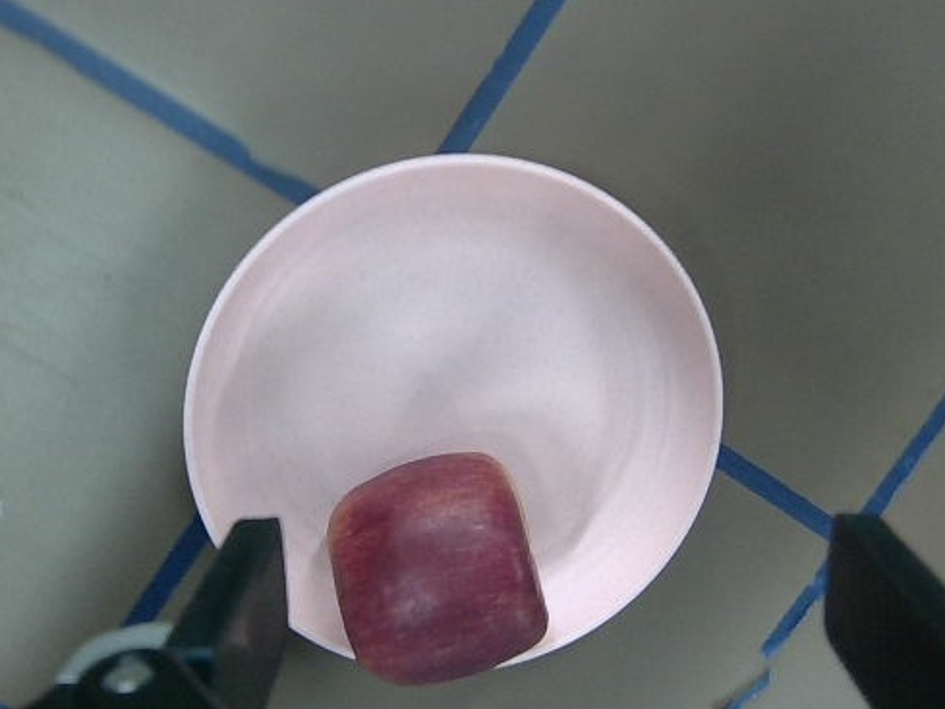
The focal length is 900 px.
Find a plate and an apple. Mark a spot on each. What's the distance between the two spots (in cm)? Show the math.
Plate: pixel (453, 302), depth ~ 34.3 cm
Apple: pixel (429, 555), depth ~ 28.9 cm
Gap in the image plane ~ 8.3 cm
Depth gap = 34.3 - 28.9 = 5.4 cm
Distance = sqrt(gap in the image plane**2 + depth gap**2) = sqrt(8.3**2 + 5.4**2) = 9.9 cm
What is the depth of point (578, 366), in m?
0.356
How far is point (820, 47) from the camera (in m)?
0.353
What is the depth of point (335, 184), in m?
0.336
